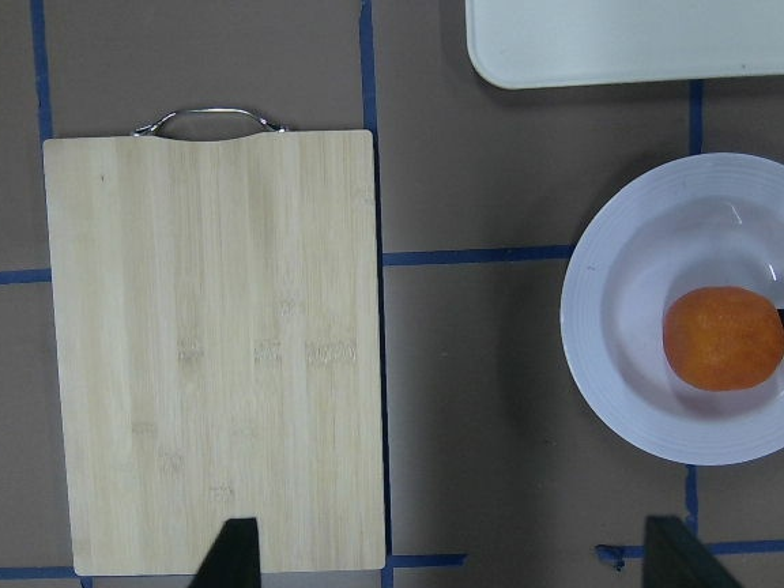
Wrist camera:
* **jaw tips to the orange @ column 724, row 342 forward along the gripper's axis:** 25.6 cm.
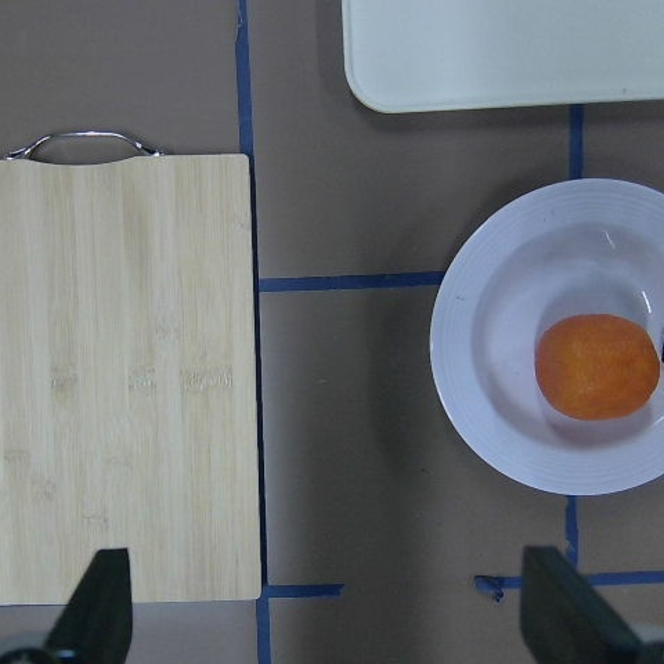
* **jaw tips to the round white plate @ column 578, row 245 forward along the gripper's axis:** 31.1 cm.
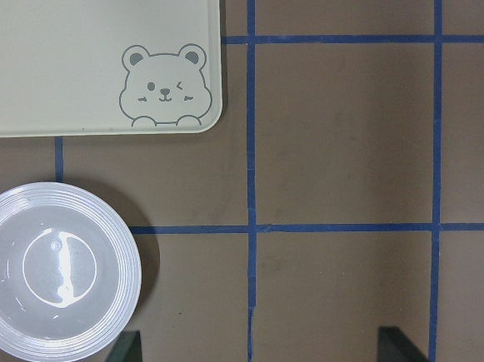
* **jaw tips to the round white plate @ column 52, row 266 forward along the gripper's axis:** 32.6 cm.
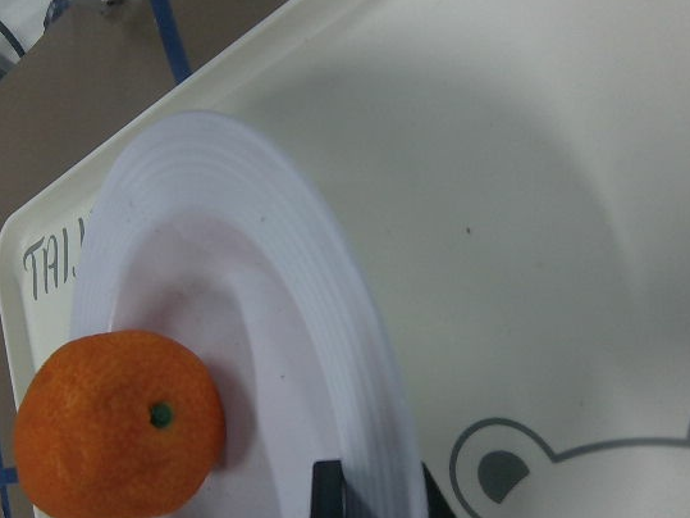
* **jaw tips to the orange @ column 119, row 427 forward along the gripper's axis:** 3.2 cm.
